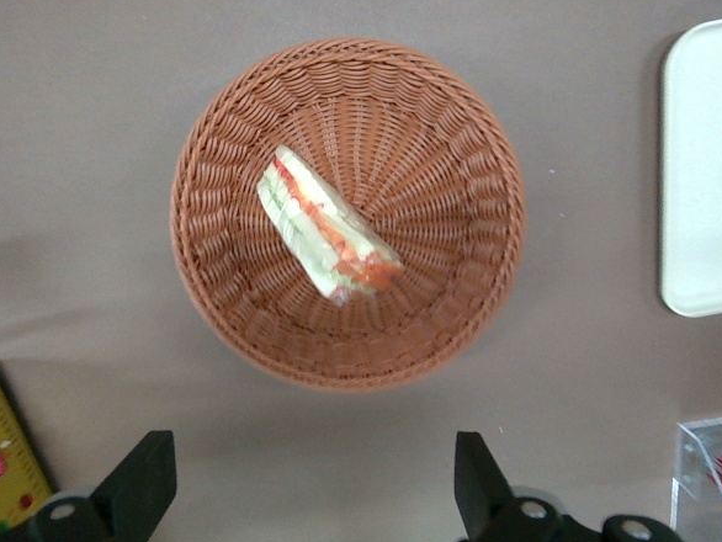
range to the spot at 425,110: 15.8 inches
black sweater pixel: not found
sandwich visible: Y
